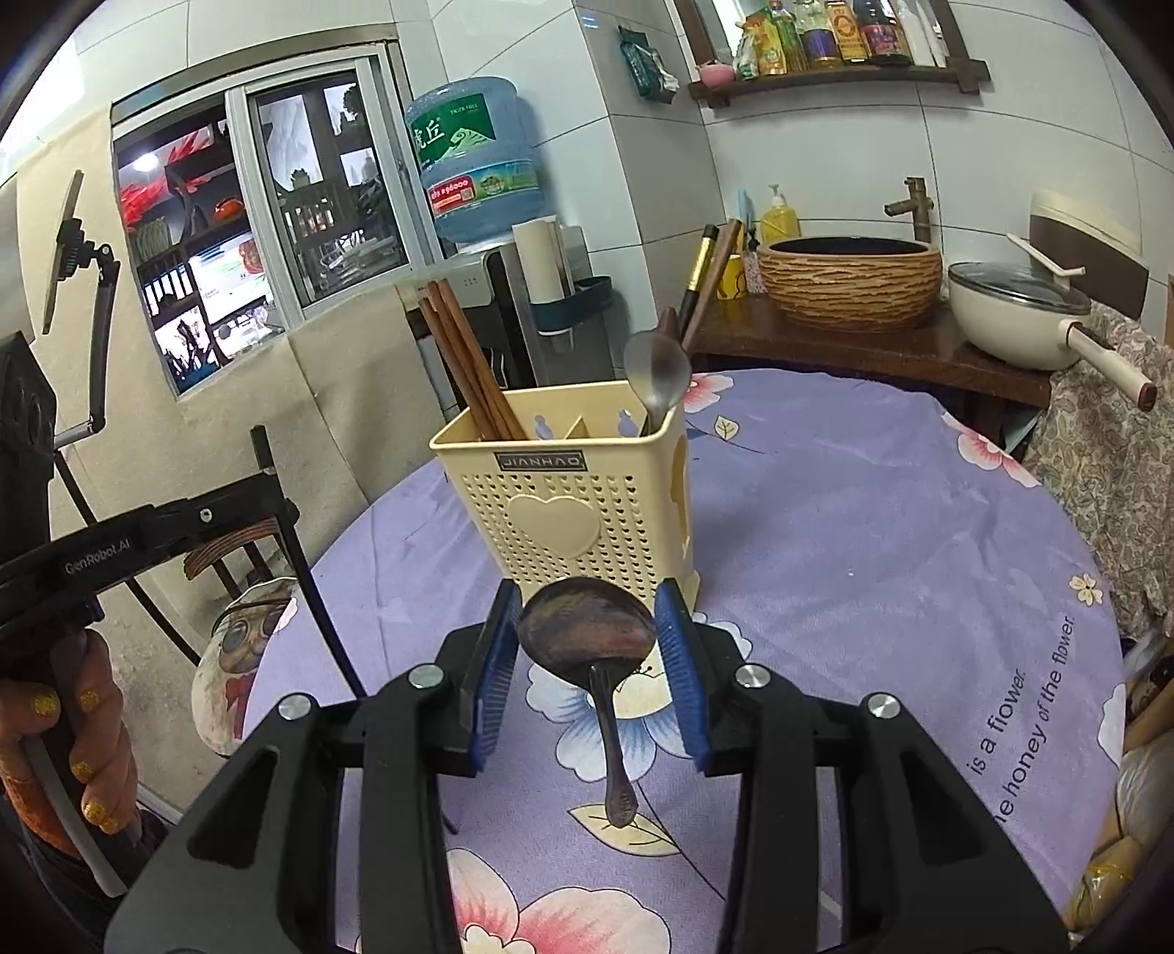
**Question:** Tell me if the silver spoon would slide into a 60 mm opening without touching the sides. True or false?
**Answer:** True.

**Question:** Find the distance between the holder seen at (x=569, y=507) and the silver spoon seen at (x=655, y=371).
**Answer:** 87 mm.

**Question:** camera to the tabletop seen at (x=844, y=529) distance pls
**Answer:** 316 mm.

